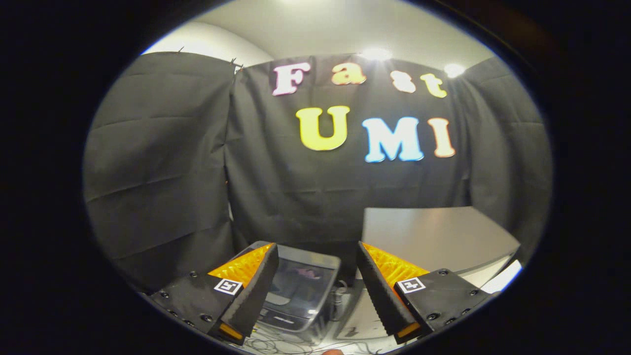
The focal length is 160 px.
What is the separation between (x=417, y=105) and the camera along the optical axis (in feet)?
2.747

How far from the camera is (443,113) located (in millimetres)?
809

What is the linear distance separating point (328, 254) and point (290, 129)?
978 millimetres

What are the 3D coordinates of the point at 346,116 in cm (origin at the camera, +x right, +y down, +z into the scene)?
(16.5, -48.9, 91.9)

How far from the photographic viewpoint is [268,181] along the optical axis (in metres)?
0.971

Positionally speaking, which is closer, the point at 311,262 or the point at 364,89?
the point at 311,262

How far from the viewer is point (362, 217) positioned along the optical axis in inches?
38.60

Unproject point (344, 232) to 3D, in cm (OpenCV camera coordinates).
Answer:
(15.8, 35.9, 100.1)

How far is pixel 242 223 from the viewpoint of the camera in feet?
3.114

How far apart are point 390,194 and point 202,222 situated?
1.146 meters

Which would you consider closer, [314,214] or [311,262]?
[311,262]

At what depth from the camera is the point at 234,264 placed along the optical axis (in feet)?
0.301

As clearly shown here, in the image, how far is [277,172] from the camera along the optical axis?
979 mm

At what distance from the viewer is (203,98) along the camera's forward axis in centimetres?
68.0

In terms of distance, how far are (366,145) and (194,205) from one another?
1.092m

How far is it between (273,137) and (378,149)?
2.140 feet

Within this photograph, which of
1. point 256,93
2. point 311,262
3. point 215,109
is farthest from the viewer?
point 256,93
